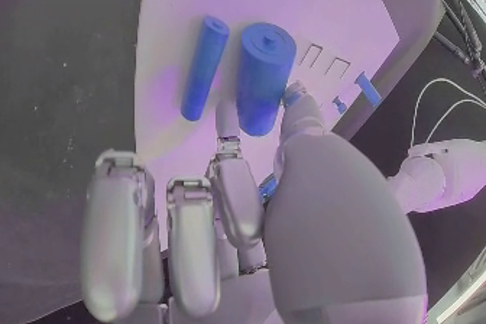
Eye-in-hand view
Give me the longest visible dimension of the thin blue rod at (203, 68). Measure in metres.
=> 0.051 metres
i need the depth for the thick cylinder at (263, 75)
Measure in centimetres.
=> 10.7 centimetres
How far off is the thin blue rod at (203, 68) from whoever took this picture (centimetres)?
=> 9.5 centimetres
